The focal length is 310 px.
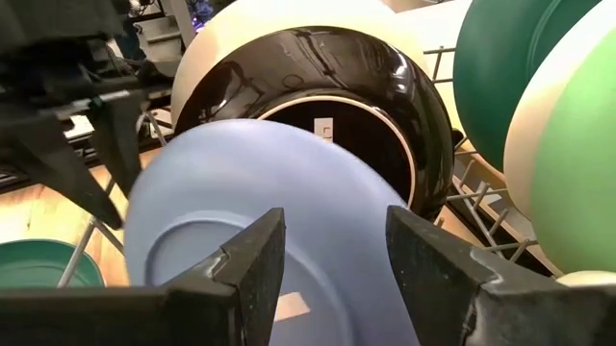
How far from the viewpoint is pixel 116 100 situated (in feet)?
0.663

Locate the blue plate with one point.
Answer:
(288, 221)

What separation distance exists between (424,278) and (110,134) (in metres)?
0.213

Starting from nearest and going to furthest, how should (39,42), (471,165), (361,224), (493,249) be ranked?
(361,224)
(39,42)
(493,249)
(471,165)

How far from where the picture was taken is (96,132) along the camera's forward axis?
0.212 meters

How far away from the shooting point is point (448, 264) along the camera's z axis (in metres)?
0.067

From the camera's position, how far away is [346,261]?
12.8 cm

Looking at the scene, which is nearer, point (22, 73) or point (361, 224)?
point (361, 224)

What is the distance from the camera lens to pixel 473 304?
2.32 inches

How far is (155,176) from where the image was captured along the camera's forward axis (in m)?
0.147

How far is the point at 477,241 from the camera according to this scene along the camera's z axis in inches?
13.40

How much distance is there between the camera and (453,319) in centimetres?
6.6

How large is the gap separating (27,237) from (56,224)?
1.28 inches

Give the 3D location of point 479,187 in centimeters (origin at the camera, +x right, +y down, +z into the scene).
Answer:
(20.5, 1.7, 36.9)

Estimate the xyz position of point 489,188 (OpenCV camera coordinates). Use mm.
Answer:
(211, 18, 359)

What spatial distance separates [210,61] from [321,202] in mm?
106

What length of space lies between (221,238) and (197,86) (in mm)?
89

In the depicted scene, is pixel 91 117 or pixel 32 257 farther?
pixel 32 257
